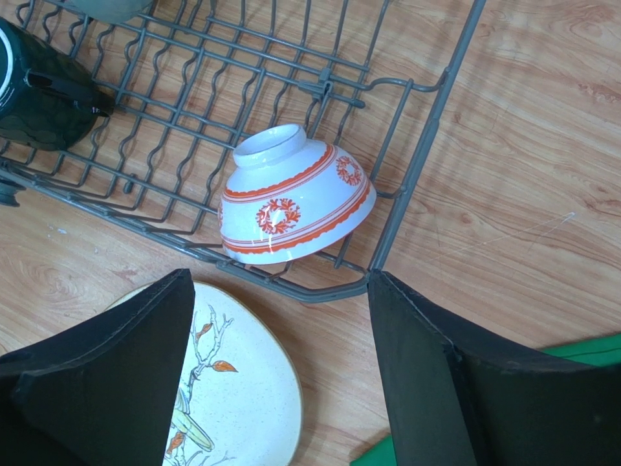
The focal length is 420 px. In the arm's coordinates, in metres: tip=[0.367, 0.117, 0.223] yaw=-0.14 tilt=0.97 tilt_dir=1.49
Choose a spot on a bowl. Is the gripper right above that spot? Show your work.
Bowl: pixel (295, 199)
Going straight down, the gripper lands at: (304, 272)
Gap right in the picture ≈ 0.000 m
Gap up in the picture ≈ 0.045 m
Picture right, in the arm's axes = (cos(yaw), sin(yaw)) = (cos(-0.14), sin(-0.14)) = (0.990, -0.140)
Picture up, in the arm's axes = (-sin(yaw), cos(yaw)) = (0.140, 0.990)
Move = gap right · picture right + gap up · picture up = 0.000 · (0.990, -0.140) + 0.045 · (0.140, 0.990) = (0.006, 0.045) m
New position = tip + move = (0.367, 0.117) + (0.006, 0.045) = (0.373, 0.162) m
Length of the move = √(0.006² + 0.045²) = 0.045 m
Lined up (within 0.02 m)? 0.045 ≥ 0.02, so no
